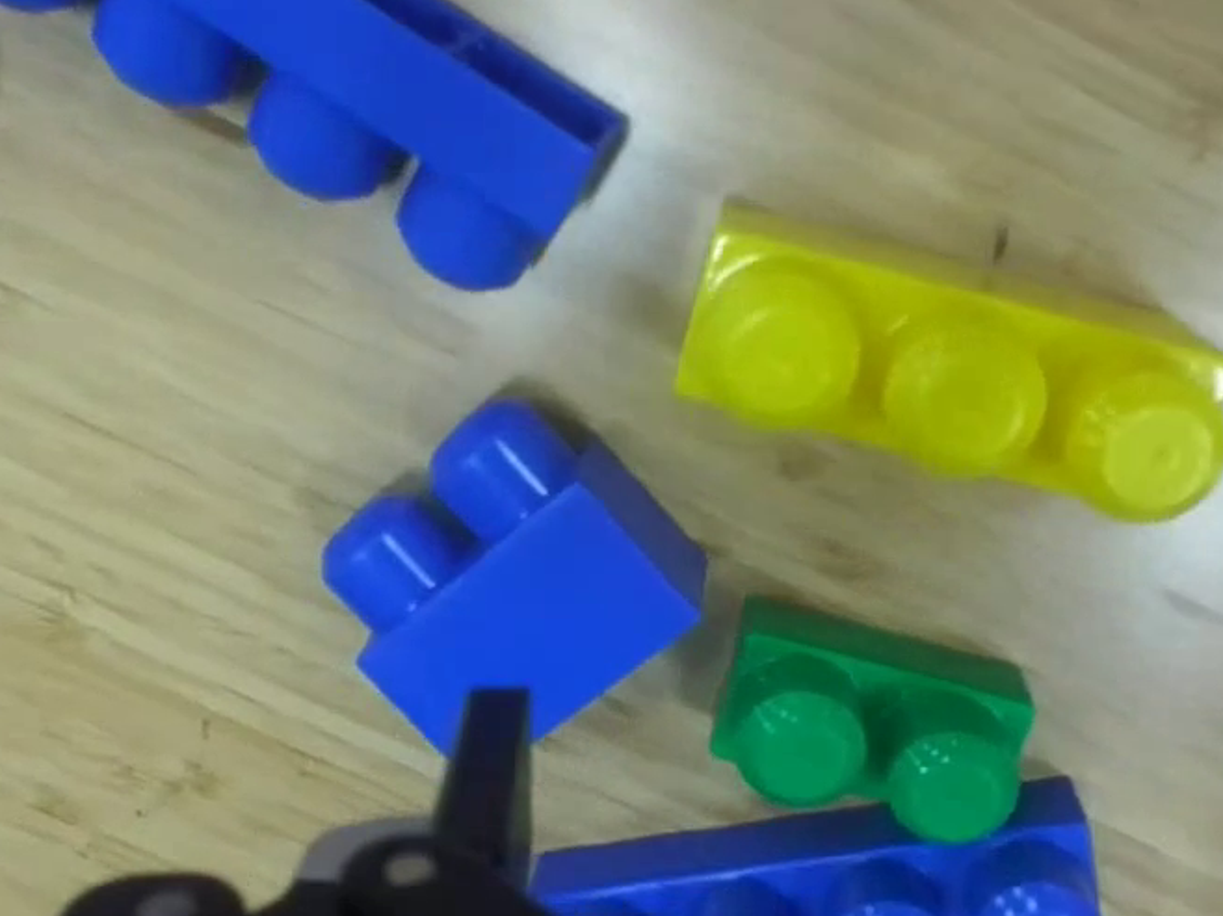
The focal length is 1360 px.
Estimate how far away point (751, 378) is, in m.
0.223
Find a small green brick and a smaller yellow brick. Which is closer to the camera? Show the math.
Small green brick: pixel (874, 716), depth ~ 28.5 cm
Smaller yellow brick: pixel (1047, 391), depth ~ 23.9 cm
Depths: 23.9 < 28.5
Closer: smaller yellow brick
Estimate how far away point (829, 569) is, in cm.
29.7
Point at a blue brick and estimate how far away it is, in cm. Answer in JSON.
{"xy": [807, 892], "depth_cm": 29.8}
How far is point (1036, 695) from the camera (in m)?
0.304
